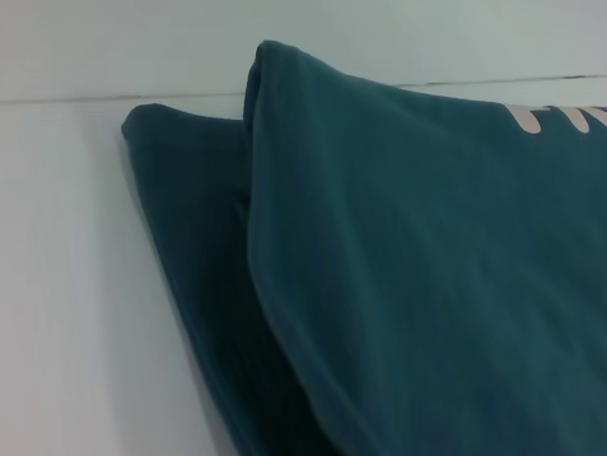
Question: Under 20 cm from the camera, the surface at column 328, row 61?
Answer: no

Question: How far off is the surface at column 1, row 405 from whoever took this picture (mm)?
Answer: about 220 mm

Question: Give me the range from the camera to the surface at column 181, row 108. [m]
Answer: about 0.341 m

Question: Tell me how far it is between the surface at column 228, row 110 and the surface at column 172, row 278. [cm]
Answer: about 11.0 cm

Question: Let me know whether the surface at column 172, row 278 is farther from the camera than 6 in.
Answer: yes

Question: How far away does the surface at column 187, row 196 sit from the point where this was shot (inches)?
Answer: about 11.7 in

